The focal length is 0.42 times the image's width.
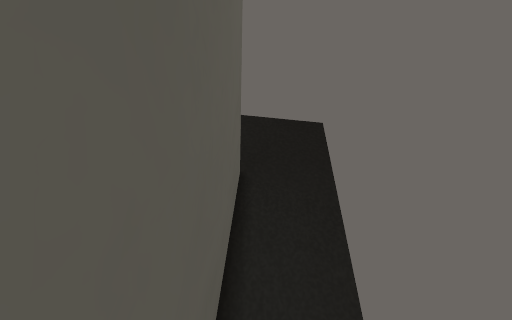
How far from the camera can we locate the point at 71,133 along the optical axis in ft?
0.876

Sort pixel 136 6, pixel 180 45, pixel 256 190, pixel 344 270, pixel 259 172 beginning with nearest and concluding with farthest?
pixel 136 6 < pixel 180 45 < pixel 344 270 < pixel 256 190 < pixel 259 172

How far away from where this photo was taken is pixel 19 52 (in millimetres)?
202

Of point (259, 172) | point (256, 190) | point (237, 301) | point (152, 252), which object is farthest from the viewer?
point (259, 172)

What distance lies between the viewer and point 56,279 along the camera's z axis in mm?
266

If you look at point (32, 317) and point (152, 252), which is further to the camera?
point (152, 252)

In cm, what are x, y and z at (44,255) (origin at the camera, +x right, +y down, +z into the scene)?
(-23.5, 10.6, 24.7)

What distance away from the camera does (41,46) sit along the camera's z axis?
221 millimetres

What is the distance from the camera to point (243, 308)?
6.719 ft

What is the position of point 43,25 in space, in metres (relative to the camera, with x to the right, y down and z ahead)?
(-0.211, -0.134, 0.221)

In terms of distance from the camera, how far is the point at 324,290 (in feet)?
7.188

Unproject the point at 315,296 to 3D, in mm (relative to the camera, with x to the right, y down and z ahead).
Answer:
(574, 1317, 2151)

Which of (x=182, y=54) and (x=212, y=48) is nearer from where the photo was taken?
(x=182, y=54)

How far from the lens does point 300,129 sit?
3863 mm

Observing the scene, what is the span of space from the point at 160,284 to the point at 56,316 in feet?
1.163

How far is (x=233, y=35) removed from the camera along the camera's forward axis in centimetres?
139.4

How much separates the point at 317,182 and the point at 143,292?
282.4 centimetres

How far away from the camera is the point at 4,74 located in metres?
0.192

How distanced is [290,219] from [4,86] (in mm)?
2690

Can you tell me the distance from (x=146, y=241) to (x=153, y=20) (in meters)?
0.453

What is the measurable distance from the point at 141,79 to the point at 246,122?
353.1 centimetres

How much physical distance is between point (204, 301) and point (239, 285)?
970 mm
